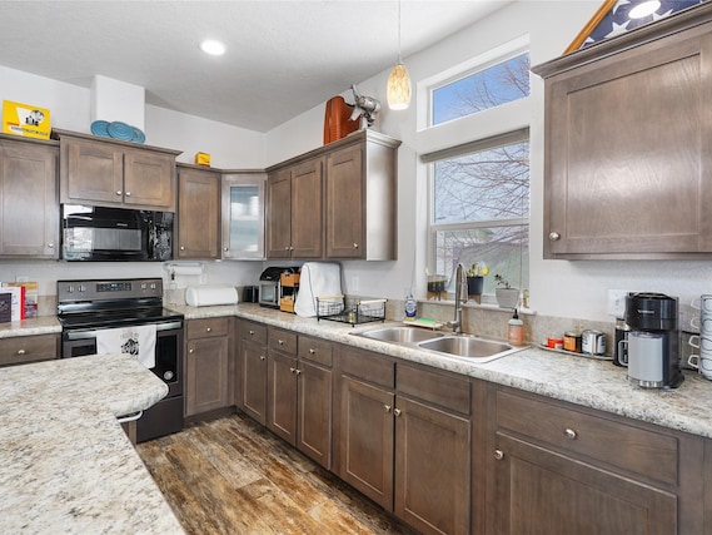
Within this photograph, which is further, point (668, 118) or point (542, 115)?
point (542, 115)

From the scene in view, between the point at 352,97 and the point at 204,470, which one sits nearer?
the point at 204,470

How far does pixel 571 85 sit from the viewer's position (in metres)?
1.72

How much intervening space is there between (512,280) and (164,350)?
2.58 metres

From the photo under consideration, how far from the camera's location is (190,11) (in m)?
2.26

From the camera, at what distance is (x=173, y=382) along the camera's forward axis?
118 inches

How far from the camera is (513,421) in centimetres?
153

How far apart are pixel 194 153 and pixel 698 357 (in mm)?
4091

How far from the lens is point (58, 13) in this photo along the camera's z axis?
2.25 m

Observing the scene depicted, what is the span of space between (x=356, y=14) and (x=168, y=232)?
2.27 metres

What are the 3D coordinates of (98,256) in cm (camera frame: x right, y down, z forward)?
(-202, -9, 293)

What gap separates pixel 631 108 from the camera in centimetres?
156

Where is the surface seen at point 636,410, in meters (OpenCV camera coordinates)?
(0.86, 0.44, 1.23)

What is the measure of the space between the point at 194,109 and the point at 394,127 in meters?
2.12

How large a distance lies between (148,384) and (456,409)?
1248mm

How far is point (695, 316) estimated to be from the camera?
5.33 feet

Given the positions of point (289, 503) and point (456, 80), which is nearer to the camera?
point (289, 503)

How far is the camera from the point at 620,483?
1.28 metres

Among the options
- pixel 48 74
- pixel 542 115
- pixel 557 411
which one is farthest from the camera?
pixel 48 74

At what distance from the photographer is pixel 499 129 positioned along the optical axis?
7.46 feet

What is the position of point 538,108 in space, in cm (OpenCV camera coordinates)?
(98, -85, 211)

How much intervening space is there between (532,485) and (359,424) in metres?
0.96

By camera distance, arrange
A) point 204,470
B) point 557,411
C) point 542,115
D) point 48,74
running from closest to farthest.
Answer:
1. point 557,411
2. point 542,115
3. point 204,470
4. point 48,74
